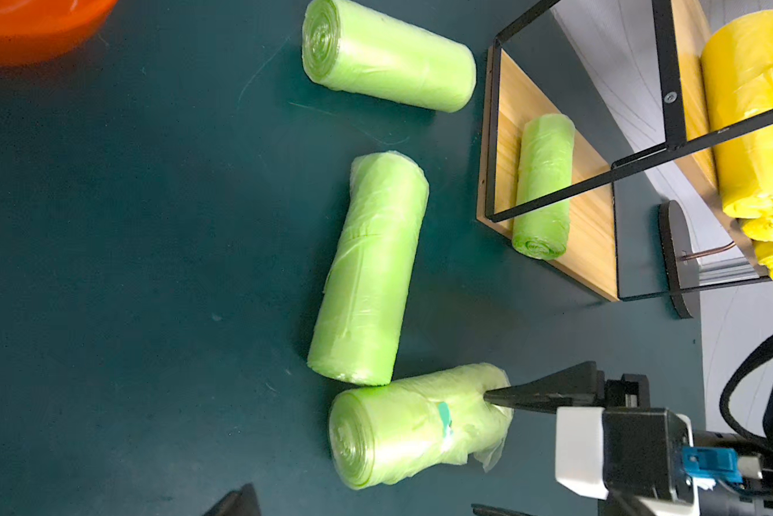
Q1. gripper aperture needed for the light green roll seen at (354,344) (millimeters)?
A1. Probably around 48 mm.

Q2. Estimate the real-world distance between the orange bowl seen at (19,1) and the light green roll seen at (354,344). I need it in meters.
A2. It's about 0.201 m.

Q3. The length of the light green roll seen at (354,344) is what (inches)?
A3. close to 5.6 in

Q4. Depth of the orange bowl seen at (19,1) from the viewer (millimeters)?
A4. I'd say 164 mm.

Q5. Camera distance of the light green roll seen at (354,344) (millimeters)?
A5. About 221 mm from the camera.

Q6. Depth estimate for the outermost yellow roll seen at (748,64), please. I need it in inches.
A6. I'd estimate 10.7 in.

